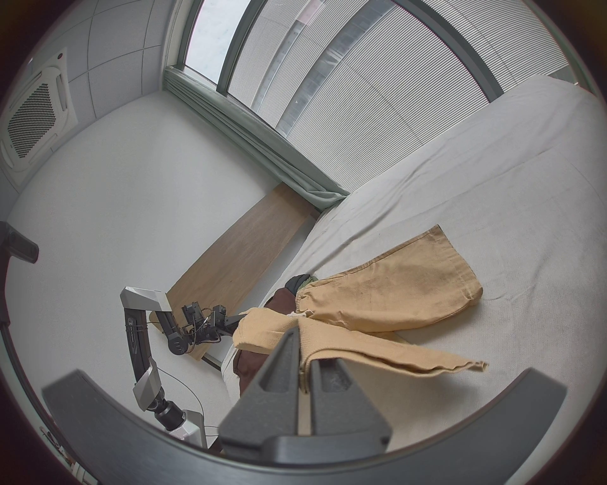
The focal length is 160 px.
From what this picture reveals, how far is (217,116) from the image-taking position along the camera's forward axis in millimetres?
1140

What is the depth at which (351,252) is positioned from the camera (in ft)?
1.927

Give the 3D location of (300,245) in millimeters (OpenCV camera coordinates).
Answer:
(-19, 17, 1350)

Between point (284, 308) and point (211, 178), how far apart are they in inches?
45.22

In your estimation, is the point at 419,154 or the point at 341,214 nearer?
the point at 419,154

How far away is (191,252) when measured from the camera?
936 mm

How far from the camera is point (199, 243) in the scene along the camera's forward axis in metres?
0.977

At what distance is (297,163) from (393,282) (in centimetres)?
118.9

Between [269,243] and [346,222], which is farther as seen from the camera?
[269,243]

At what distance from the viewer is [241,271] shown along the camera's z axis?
1.030 m

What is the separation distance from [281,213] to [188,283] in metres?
0.857

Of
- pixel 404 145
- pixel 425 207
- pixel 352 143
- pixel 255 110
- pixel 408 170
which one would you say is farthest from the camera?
pixel 255 110

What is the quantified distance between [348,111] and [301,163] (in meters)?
0.521

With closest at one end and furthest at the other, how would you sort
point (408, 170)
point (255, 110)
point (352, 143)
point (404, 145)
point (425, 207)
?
point (425, 207) → point (408, 170) → point (404, 145) → point (352, 143) → point (255, 110)

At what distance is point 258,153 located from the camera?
49.97 inches

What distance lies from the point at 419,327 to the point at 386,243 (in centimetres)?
28.5

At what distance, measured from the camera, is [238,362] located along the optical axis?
531mm

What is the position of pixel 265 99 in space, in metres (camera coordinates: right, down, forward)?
(-0.310, -1.203, 1.076)

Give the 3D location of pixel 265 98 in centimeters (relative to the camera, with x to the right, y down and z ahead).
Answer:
(-30.7, -120.7, 106.9)

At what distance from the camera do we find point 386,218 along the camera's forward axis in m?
0.555

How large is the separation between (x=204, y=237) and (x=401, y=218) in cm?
112.1

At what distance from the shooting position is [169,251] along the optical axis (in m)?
0.870

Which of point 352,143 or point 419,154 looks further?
point 352,143
